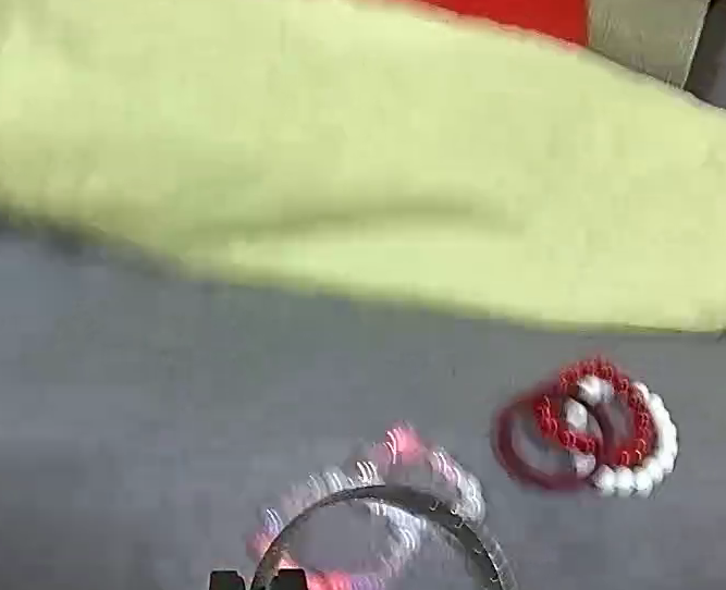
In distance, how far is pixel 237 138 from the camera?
11.89 inches

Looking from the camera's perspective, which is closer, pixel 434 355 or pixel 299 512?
pixel 299 512

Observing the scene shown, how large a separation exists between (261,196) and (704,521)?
249 mm

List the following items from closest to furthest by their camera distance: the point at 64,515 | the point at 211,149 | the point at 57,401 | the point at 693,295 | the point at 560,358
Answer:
the point at 64,515, the point at 57,401, the point at 211,149, the point at 560,358, the point at 693,295

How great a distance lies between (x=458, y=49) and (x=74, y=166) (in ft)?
0.777

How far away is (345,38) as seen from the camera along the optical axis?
37.8cm

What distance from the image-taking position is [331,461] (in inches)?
9.61

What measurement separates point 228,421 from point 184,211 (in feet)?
0.366

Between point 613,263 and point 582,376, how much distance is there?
92mm

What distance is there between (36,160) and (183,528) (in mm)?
187

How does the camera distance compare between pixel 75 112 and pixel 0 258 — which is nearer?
pixel 75 112

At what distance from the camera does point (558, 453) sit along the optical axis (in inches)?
10.45

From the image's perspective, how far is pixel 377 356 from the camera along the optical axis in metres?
0.298

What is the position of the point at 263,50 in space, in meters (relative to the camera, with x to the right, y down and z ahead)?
(-0.047, -0.130, 0.334)

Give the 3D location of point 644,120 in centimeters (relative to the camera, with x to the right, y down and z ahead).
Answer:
(19.1, -12.2, 41.2)

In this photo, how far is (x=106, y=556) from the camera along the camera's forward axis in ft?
0.635

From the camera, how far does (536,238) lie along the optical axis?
356 mm

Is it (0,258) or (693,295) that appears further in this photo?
(693,295)

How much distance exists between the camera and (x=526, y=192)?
35.7 cm

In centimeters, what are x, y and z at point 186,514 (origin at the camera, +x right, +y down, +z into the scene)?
(-6.0, 7.5, 21.4)

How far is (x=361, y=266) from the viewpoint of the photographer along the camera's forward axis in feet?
1.106

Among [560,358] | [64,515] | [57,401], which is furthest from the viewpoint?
[560,358]

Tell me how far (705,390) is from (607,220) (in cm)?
10.8
